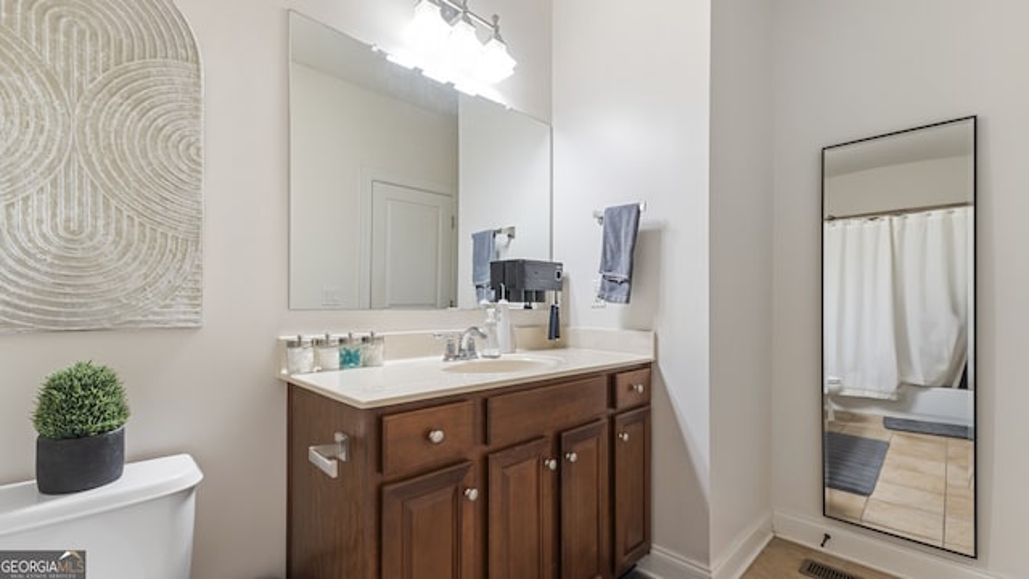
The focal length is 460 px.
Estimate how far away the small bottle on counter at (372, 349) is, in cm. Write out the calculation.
Opposite edges: (372, 331), (372, 366)
Physical size ≈ 12.0 cm
Size in the image = 366 − 331 = 35 px
Distance from the camera = focal length × physical size ÷ size in the image = 460 × 12.0 ÷ 35 = 157.7 cm
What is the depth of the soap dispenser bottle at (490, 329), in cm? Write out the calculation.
Opposite edges: (487, 307), (491, 358)
Physical size ≈ 20.9 cm
Size in the image = √((491 − 487)² + (358 − 307)²) = 51 px
Distance from the camera = focal length × physical size ÷ size in the image = 460 × 20.9 ÷ 51 = 188.5 cm
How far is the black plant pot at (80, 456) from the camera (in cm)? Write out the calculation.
Opposite edges: (35, 467), (125, 457)
Physical size ≈ 18.6 cm
Size in the image = √((125 − 35)² + (467 − 457)²) = 91 px
Distance from the camera = focal length × physical size ÷ size in the image = 460 × 18.6 ÷ 91 = 94.0 cm
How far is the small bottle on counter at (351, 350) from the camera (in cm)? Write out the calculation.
Opposite edges: (349, 332), (349, 368)
Physical size ≈ 11.8 cm
Size in the image = 368 − 332 = 36 px
Distance from the camera = focal length × physical size ÷ size in the image = 460 × 11.8 ÷ 36 = 150.8 cm
